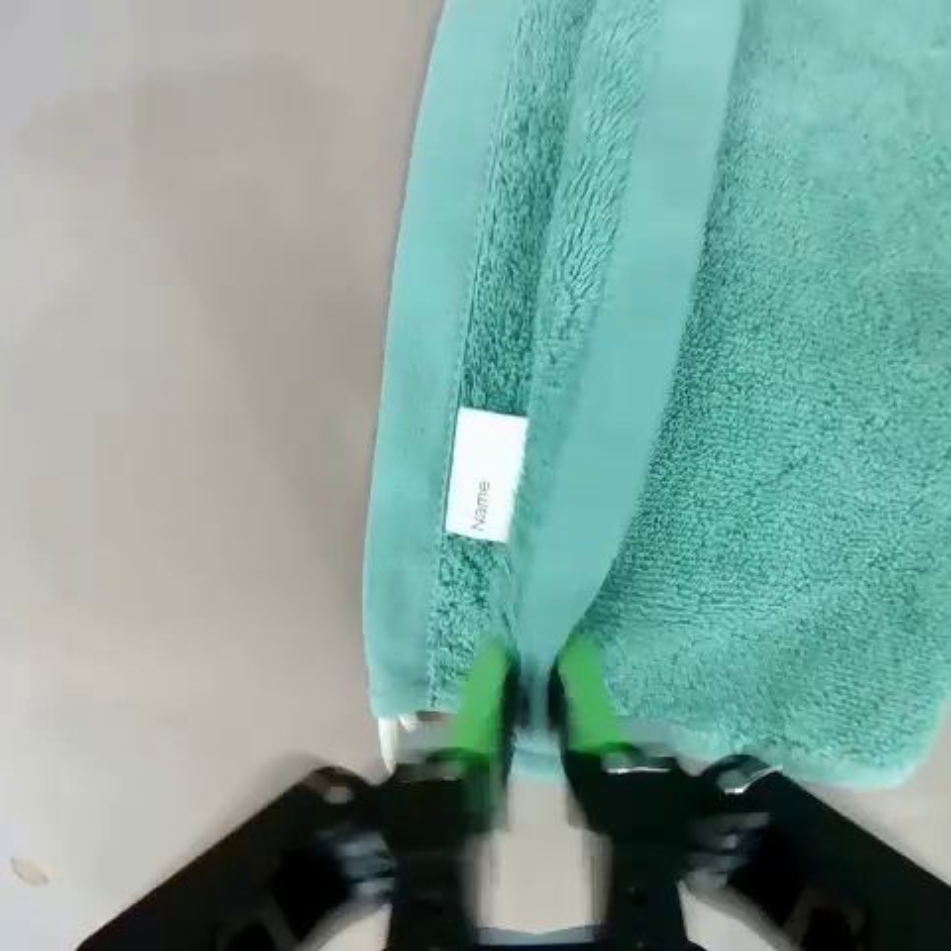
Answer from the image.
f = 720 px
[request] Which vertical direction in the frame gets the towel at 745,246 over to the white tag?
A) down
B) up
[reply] A
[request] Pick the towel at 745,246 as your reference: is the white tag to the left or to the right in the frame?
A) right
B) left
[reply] B
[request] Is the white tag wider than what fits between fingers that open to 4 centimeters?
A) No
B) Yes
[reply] A
